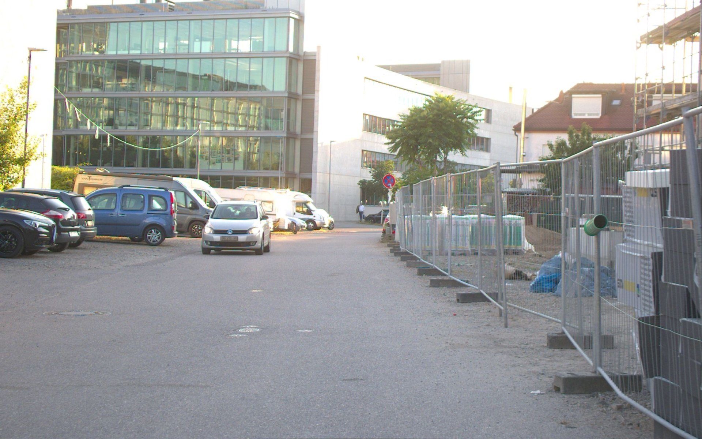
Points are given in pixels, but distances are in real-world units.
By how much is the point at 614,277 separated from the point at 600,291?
3.32 ft

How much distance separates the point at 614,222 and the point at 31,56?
37853 mm

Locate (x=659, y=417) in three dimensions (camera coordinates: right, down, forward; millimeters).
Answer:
(1967, 1273, 7920)

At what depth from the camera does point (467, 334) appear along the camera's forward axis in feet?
47.6

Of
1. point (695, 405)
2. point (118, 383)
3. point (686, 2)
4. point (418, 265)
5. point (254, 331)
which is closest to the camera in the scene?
point (695, 405)

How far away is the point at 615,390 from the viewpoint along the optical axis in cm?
987

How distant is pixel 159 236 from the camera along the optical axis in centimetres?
3953

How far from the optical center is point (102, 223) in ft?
114

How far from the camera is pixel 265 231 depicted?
3612 centimetres

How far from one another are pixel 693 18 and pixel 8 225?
16.9 meters

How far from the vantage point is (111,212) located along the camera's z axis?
3942 cm

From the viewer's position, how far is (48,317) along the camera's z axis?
15714 mm

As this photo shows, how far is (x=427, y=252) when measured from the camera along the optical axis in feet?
102

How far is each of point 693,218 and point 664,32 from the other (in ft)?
87.9

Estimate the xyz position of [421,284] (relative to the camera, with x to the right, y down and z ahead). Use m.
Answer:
(1.33, 1.26, 22.91)

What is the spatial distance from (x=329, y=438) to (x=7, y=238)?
21.4 meters

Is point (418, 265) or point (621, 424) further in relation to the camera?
point (418, 265)

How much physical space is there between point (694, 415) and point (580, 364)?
15.2ft

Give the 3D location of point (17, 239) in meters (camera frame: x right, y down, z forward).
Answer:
(-7.44, 0.55, 28.13)

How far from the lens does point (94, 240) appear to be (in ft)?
113

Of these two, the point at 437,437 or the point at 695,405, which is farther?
the point at 437,437

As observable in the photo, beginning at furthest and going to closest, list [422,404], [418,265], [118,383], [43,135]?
[43,135] > [418,265] > [118,383] > [422,404]

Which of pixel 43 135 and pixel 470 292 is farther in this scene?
pixel 43 135
